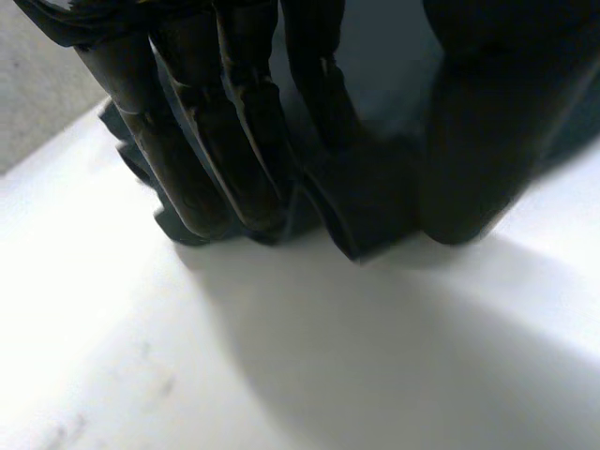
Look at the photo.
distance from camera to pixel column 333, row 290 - 0.127 m
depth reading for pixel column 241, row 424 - 0.109 m
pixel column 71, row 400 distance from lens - 0.147 m
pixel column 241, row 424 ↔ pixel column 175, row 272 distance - 0.088 m
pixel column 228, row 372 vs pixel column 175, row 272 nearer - pixel column 228, row 372
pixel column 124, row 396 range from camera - 0.136 m
